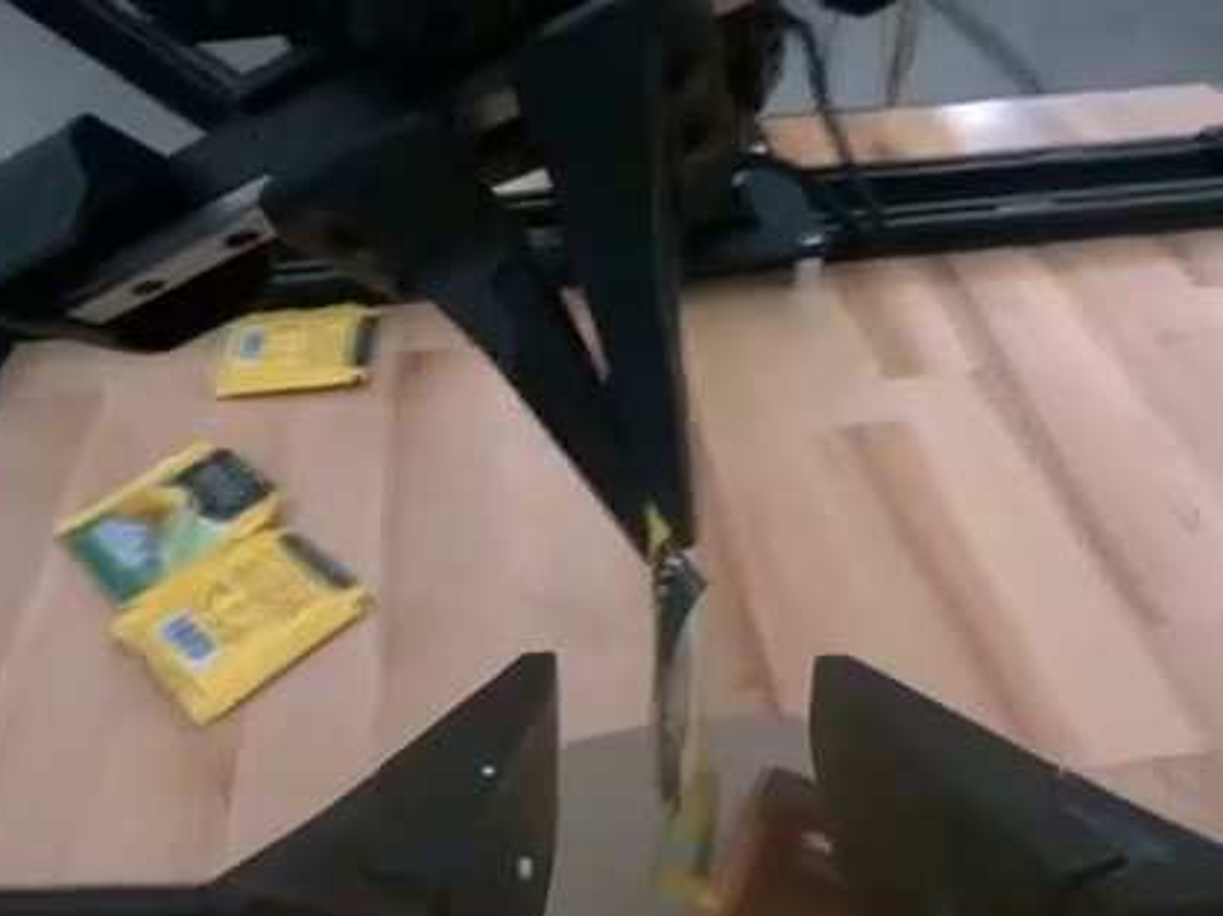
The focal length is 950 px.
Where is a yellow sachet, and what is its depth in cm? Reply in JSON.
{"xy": [247, 610], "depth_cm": 35.3}
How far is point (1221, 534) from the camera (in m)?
0.374
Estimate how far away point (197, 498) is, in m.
0.394
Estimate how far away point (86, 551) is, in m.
0.378
